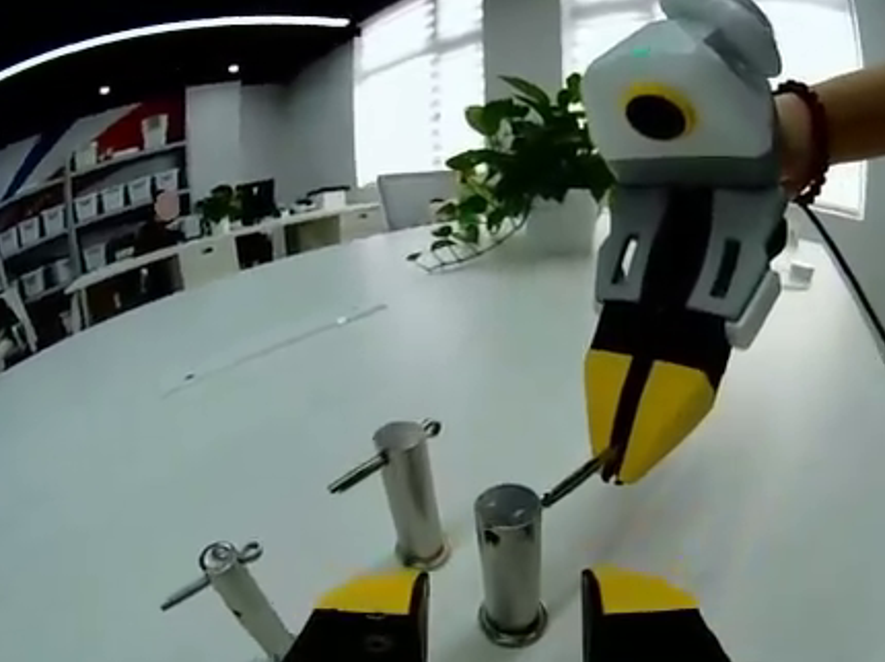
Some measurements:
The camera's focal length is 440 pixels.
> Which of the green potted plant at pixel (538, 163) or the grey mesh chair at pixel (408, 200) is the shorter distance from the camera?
green potted plant
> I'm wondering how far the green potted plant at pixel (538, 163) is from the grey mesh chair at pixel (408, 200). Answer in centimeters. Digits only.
109.0
